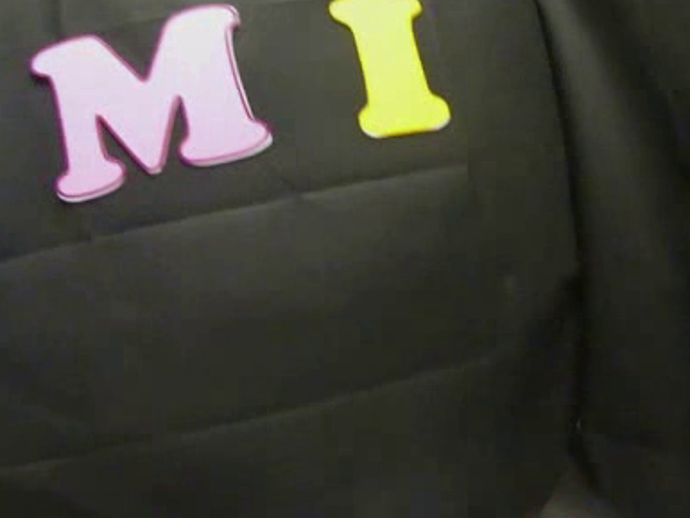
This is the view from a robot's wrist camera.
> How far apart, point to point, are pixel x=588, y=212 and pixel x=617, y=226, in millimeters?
Close to 72 millimeters.
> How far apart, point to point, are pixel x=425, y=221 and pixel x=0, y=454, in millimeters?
Close to 855 millimeters.
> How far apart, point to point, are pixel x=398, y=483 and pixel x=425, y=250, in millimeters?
Close to 470 millimeters.
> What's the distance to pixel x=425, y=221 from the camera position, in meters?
Somewhere near 0.987 meters.
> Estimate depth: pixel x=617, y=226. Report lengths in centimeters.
It's roughly 98.9 centimeters from the lens.
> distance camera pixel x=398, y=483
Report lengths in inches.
37.8 inches or so.
